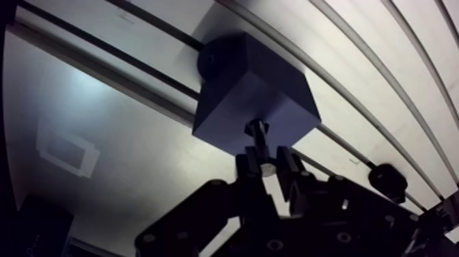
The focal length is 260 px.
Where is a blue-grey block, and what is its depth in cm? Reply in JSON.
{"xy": [255, 87], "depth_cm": 17.7}
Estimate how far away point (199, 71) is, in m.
0.237
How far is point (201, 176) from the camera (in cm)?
34.7
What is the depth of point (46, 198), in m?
0.439
